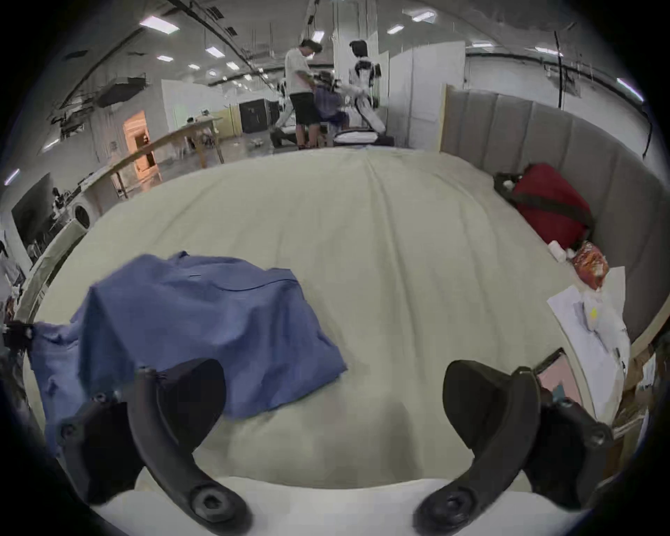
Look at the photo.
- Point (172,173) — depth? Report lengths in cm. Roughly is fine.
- 333 centimetres
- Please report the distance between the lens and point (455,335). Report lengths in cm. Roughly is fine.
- 16 centimetres
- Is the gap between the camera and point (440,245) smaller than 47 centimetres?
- yes
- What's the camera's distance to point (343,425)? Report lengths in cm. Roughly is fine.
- 11 centimetres
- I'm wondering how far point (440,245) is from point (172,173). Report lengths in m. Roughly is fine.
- 5.55 metres
